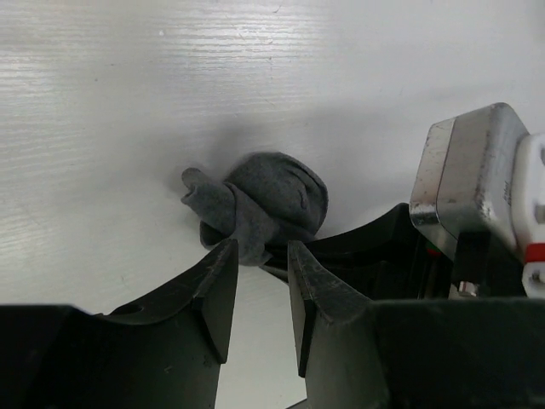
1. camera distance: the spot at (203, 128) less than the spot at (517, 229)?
no
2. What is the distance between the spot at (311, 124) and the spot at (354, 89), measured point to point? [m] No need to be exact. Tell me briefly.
roughly 0.04 m
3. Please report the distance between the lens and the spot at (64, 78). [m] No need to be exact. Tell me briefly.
Approximately 0.16 m.
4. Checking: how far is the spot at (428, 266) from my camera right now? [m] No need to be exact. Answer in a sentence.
The depth is 0.14 m.
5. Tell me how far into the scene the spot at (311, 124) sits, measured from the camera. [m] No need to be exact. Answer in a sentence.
That's 0.23 m.
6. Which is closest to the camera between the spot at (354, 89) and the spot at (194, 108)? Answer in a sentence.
The spot at (194, 108) is the nearer one.
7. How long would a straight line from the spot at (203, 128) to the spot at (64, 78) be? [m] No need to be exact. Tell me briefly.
approx 0.07 m
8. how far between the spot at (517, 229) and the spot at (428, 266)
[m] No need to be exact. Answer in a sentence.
I'd say 0.05 m.
